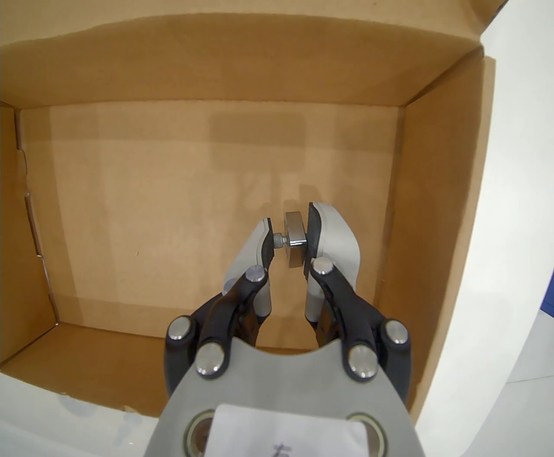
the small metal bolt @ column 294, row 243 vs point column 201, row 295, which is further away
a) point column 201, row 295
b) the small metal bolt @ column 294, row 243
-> a)
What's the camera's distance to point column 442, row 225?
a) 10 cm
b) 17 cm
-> a)
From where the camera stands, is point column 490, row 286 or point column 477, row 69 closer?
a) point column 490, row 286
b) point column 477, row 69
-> b)
